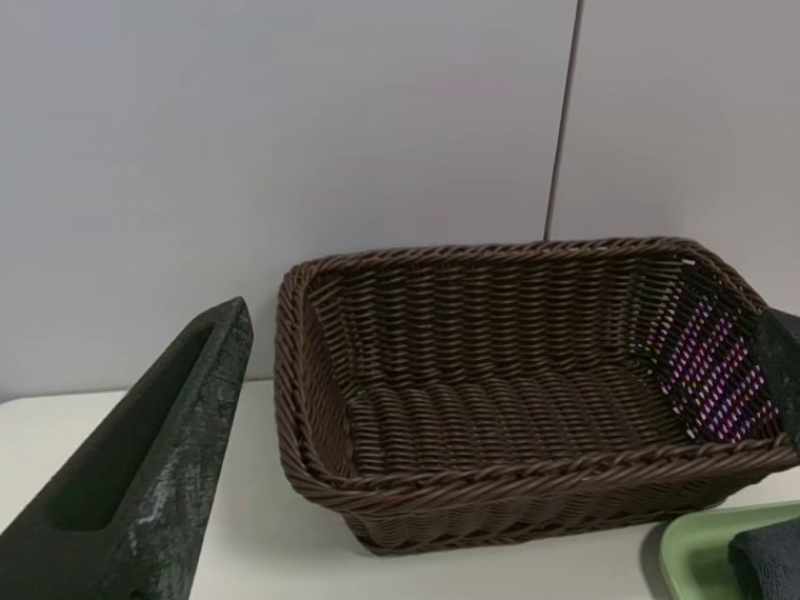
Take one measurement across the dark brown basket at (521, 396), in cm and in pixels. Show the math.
Real size ≈ 18.7 cm
Edge pixels: (519, 245), (546, 535)
Size in the image = √((546 − 519)² + (535 − 245)²) = 291 px
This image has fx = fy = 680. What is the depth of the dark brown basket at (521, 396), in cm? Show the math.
Depth = focal length × real size / size in the image = 680 × 18.7 / 291 = 43.7 cm
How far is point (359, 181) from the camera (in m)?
0.42
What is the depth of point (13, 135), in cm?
37.0
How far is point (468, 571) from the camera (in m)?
0.39
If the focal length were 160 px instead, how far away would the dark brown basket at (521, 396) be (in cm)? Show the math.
Depth = focal length × real size / size in the image = 160 × 18.7 / 291 = 10.3 cm
